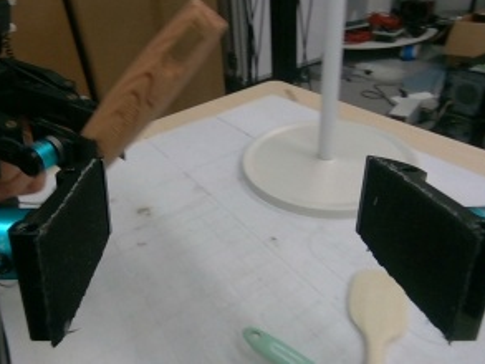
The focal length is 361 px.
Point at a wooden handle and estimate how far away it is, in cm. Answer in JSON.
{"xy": [156, 70], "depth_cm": 15.3}
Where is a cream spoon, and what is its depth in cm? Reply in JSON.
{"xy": [378, 307], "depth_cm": 27.9}
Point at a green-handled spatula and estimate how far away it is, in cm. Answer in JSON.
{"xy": [275, 348], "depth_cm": 24.5}
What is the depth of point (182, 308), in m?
0.304
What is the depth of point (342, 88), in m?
2.292
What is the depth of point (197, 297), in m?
0.311
